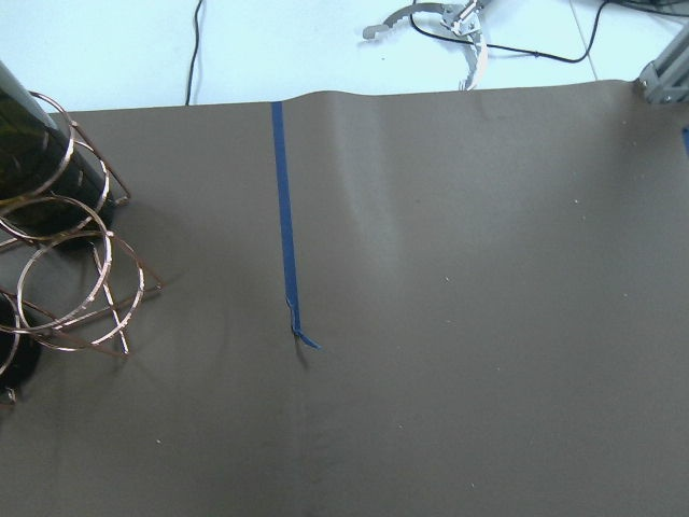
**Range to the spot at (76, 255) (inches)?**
17 inches

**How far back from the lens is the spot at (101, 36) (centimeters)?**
62 centimeters

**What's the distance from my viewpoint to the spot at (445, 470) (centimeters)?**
38 centimeters

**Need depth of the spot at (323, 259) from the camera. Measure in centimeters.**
43 centimeters

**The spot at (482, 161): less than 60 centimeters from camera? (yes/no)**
yes

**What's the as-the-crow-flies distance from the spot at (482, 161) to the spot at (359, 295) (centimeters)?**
18 centimeters

